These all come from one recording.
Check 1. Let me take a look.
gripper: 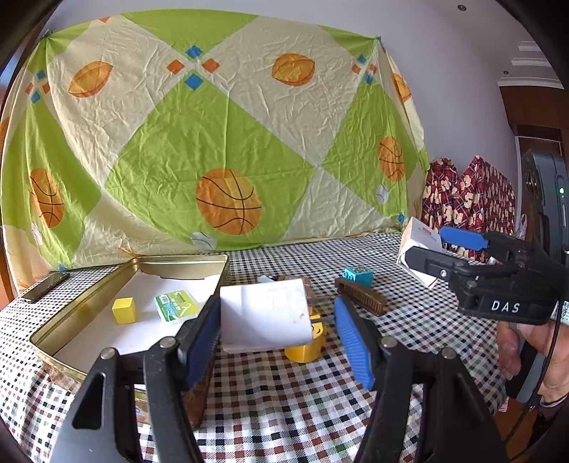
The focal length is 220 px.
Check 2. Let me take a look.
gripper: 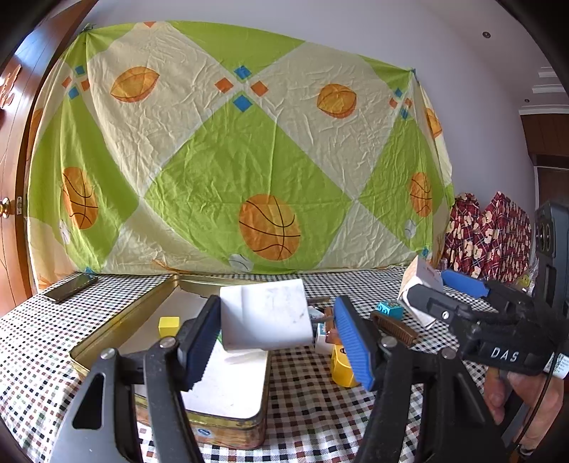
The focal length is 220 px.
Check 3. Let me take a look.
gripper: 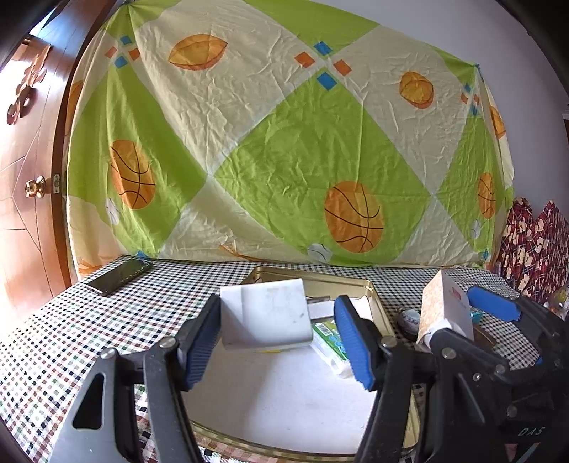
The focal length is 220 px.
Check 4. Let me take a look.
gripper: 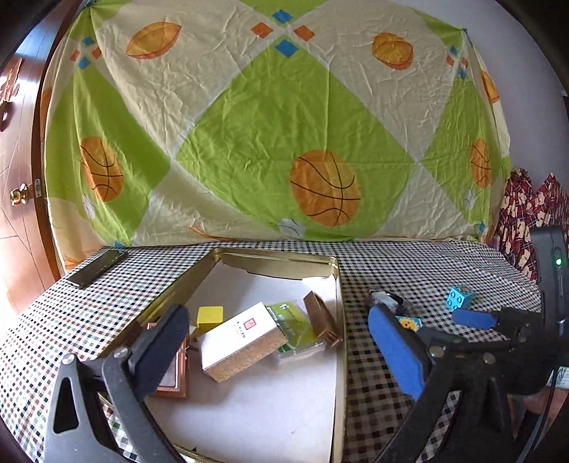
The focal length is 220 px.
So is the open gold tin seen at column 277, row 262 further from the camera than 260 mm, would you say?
Yes.
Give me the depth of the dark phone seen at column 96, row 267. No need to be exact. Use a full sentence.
The dark phone seen at column 96, row 267 sits 336 mm from the camera.
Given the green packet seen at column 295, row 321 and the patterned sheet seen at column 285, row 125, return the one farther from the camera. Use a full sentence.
Between the patterned sheet seen at column 285, row 125 and the green packet seen at column 295, row 321, the one that lies farther from the camera is the patterned sheet.
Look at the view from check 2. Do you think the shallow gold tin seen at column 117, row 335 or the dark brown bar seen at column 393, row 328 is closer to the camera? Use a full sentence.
The nearer to the camera, of the shallow gold tin seen at column 117, row 335 and the dark brown bar seen at column 393, row 328, is the shallow gold tin.
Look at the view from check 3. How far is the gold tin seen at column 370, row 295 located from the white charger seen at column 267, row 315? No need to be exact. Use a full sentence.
Going straight from the gold tin seen at column 370, row 295 to the white charger seen at column 267, row 315 covers 252 mm.
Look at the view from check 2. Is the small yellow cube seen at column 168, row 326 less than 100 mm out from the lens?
No.
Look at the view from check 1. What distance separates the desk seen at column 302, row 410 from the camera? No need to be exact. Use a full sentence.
The desk seen at column 302, row 410 is at a depth of 134 mm.
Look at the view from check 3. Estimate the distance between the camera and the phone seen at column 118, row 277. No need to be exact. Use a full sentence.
By my estimate, the phone seen at column 118, row 277 is 345 mm from the camera.
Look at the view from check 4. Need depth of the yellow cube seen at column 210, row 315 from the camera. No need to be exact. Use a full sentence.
The yellow cube seen at column 210, row 315 lies at roughly 220 mm from the camera.
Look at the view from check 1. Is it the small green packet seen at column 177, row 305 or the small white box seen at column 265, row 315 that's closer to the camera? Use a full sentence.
Of the two, the small green packet seen at column 177, row 305 and the small white box seen at column 265, row 315, the one nearest the camera is the small white box.
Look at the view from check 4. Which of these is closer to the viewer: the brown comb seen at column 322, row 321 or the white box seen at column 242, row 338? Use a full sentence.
Comparing the brown comb seen at column 322, row 321 with the white box seen at column 242, row 338, the nearer to the camera is the white box.
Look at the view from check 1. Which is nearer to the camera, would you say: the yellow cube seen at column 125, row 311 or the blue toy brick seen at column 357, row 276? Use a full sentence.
Looking at the yellow cube seen at column 125, row 311 and the blue toy brick seen at column 357, row 276, the camera sits closer to the yellow cube.
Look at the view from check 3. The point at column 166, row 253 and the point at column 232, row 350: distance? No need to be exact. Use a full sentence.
Between the point at column 166, row 253 and the point at column 232, row 350, the distance is 414 mm.
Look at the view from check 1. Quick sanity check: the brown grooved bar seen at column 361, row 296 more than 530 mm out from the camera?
No.
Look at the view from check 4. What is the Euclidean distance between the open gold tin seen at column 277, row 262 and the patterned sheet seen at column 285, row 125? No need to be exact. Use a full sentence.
Between the open gold tin seen at column 277, row 262 and the patterned sheet seen at column 285, row 125, the distance is 257 mm.
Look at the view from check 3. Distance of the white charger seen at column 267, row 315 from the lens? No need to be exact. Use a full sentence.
The white charger seen at column 267, row 315 is at a depth of 107 mm.
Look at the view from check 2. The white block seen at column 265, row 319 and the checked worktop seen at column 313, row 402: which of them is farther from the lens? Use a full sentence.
Of the pair the white block seen at column 265, row 319 and the checked worktop seen at column 313, row 402, the one farther out is the checked worktop.
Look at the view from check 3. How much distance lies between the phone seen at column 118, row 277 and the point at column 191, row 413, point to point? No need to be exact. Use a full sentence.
In the real scene, the phone seen at column 118, row 277 and the point at column 191, row 413 are separated by 335 mm, point to point.
